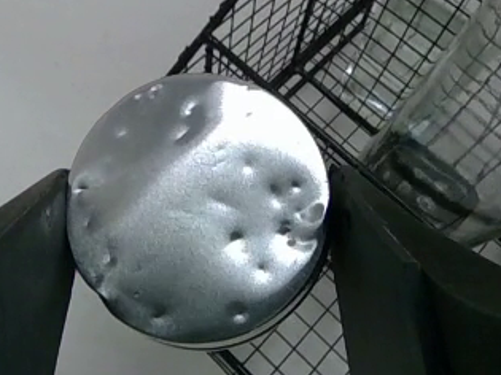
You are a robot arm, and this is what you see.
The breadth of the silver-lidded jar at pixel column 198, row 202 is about 5.2 centimeters.
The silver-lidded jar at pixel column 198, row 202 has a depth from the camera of 12.6 centimeters.
